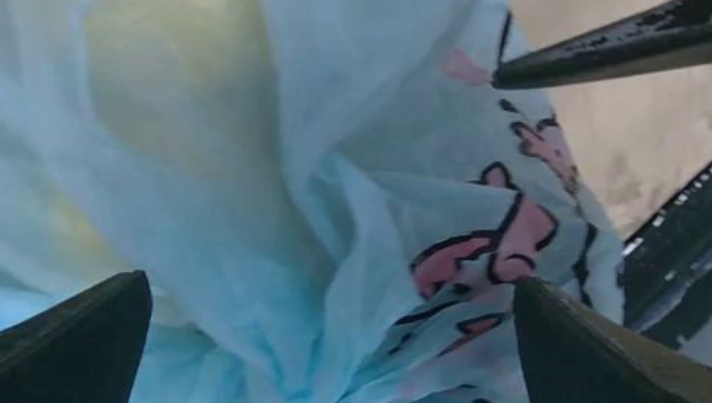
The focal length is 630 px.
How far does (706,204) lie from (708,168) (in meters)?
0.023

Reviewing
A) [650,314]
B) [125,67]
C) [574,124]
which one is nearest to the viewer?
[125,67]

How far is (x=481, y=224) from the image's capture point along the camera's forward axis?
0.164 meters

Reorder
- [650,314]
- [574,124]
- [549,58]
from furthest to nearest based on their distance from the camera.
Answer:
[650,314]
[574,124]
[549,58]

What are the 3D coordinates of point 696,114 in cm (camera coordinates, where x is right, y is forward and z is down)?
(19.2, 34.7, -4.9)

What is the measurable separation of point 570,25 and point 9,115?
235mm

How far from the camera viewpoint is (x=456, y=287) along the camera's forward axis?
0.530 ft

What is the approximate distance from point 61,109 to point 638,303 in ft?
1.126

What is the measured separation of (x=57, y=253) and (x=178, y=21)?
9.2cm

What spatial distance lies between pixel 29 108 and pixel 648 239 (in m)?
0.332

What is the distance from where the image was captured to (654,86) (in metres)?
0.324

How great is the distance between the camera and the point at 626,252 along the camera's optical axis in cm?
36.7

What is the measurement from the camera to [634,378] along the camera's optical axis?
88mm

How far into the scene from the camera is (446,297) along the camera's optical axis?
0.161m

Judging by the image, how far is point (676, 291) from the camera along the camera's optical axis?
1.305 ft

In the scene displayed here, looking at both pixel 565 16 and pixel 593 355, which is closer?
pixel 593 355

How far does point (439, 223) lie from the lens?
16.1cm

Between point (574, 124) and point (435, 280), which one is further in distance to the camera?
point (574, 124)

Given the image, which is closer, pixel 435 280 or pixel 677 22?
pixel 677 22

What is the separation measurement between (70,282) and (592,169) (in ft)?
0.838

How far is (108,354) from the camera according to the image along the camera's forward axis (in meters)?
0.126

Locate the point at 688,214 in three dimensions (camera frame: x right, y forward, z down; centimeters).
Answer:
(20.1, 37.5, 0.8)

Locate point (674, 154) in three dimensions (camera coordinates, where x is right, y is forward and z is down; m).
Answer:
(0.183, 0.353, -0.027)
